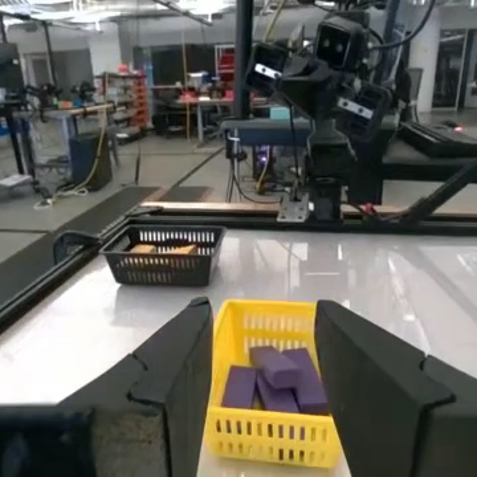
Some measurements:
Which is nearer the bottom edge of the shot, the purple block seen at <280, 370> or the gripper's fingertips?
The purple block seen at <280, 370> is closer to the bottom edge than the gripper's fingertips.
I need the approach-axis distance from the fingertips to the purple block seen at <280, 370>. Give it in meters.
Looks like 0.199 m.
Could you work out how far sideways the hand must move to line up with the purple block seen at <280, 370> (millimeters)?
I'd say 33 mm to the right.
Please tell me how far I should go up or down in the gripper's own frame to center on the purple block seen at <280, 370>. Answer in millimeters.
The gripper should go 163 mm down.
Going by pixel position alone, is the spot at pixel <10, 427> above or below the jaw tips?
In the shot, the spot at pixel <10, 427> is below the jaw tips.
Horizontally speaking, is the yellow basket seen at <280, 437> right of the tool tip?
yes
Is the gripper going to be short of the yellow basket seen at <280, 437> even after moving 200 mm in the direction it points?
no
